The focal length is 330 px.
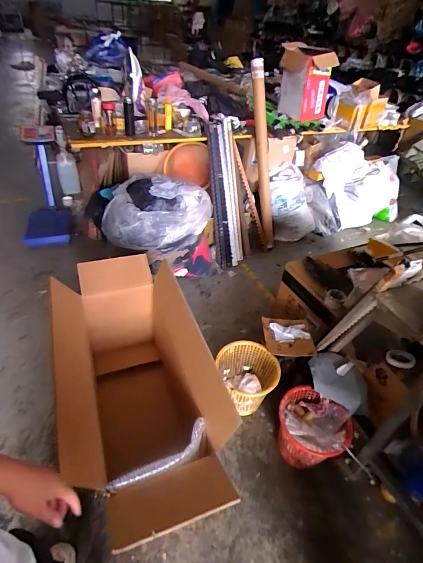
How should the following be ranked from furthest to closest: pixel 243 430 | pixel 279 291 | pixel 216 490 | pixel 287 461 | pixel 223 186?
pixel 223 186, pixel 279 291, pixel 243 430, pixel 287 461, pixel 216 490

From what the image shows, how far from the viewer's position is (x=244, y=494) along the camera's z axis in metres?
1.240

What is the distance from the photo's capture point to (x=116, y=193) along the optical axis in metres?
1.933

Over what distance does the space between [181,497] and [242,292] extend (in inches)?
53.52

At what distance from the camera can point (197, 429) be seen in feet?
3.349

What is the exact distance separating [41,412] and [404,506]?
1.444 m

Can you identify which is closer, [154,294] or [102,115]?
[154,294]

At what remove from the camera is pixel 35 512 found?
48.6 cm

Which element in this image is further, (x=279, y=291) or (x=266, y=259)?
(x=266, y=259)

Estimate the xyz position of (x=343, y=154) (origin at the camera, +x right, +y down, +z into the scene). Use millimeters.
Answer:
(958, -920, 2408)

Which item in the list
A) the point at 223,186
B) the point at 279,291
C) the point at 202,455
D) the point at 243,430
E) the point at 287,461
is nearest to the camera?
the point at 202,455

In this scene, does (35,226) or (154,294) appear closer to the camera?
(154,294)

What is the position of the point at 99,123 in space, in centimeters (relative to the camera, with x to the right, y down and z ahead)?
(-65.8, -92.4, 194.6)

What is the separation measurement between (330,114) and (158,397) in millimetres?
2360

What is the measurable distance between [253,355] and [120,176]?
5.453 feet

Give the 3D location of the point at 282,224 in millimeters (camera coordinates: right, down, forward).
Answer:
(533, -429, 2489)

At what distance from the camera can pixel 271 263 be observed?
7.632 ft

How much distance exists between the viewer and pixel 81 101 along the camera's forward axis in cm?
206.4

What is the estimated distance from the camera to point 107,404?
145.7cm

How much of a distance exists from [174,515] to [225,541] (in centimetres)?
46.3

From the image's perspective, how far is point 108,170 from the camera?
2.376 meters

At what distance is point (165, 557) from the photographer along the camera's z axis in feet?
3.568

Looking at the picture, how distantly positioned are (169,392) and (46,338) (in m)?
0.720
